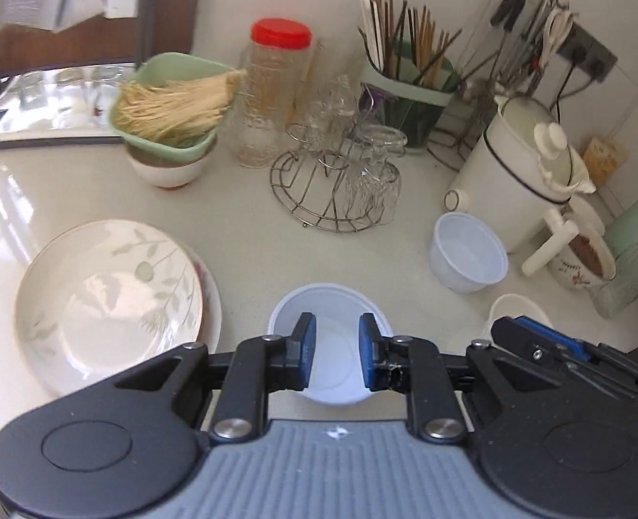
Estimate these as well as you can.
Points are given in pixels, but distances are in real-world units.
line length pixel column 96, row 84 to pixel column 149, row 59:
112 millimeters
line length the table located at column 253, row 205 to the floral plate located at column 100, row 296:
221 millimeters
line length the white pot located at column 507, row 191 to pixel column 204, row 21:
528 millimeters
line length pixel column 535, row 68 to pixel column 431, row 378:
629 millimeters
